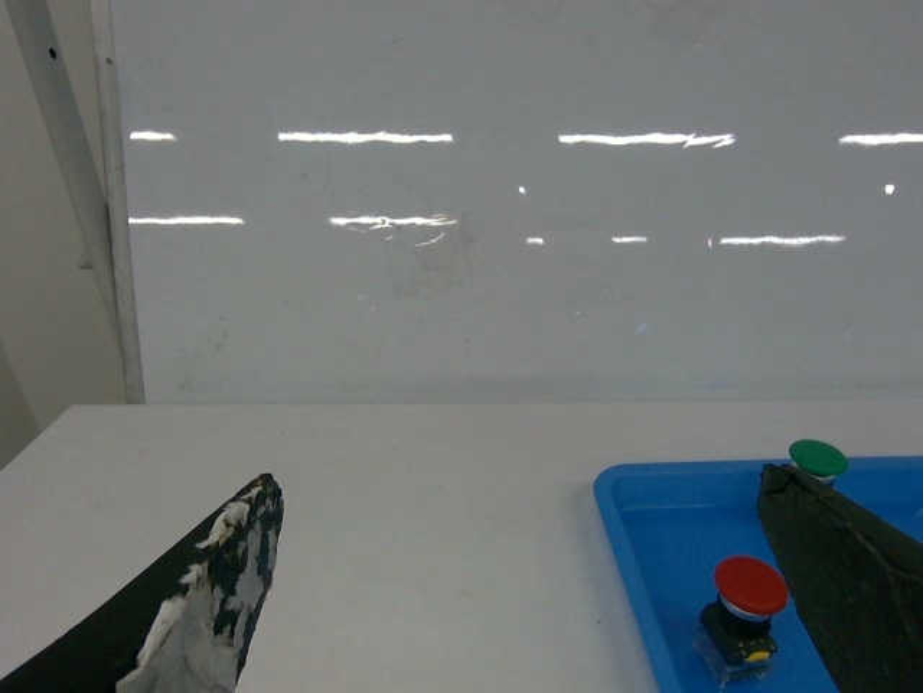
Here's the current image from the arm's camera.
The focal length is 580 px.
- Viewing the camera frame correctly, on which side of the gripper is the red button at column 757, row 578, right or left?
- right
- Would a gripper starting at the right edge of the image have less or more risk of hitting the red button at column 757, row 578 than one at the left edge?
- more
